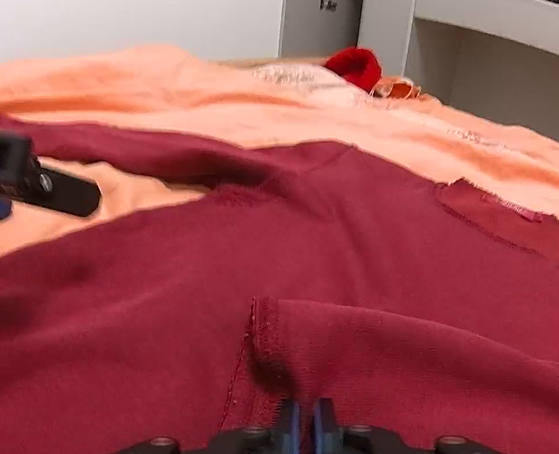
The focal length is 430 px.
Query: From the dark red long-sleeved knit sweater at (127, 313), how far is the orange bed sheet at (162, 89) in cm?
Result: approximately 49.9 cm
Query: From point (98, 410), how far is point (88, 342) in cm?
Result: approximately 3.5 cm
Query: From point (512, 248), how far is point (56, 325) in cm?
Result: approximately 30.2 cm
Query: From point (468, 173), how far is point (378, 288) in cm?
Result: approximately 27.2 cm
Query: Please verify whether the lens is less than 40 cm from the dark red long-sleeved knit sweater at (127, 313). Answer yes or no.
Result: yes
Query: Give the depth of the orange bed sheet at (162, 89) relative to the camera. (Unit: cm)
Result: approximately 60.7 cm
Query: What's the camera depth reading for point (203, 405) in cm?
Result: approximately 15.9 cm
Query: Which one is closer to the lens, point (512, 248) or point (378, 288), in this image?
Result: point (378, 288)
